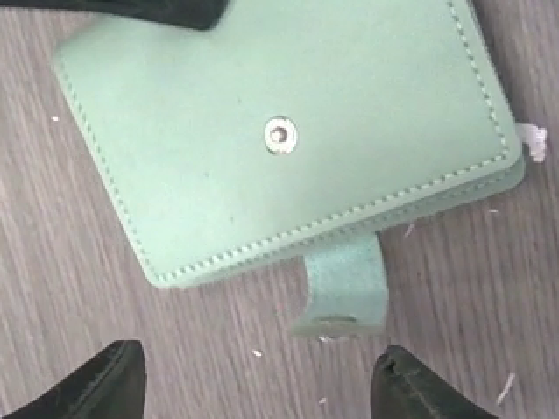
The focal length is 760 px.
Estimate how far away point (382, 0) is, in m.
0.170
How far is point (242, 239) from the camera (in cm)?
19.6
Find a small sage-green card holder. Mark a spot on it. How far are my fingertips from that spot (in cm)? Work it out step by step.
Where the fingertips would meet: at (252, 361), depth ≈ 14.9 cm
Small sage-green card holder: at (290, 128), depth ≈ 18.3 cm
Forward = object depth − fingertip depth = 18.3 − 14.9 = 3.4 cm
Right of the fingertips ≈ 0.8 cm
Down from the fingertips ≈ -5.2 cm
Straight-line distance = √(forward² + right² + down²) = √(3.4² + 0.8² + (-5.2)²) = 6.3 cm
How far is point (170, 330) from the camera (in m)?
0.231
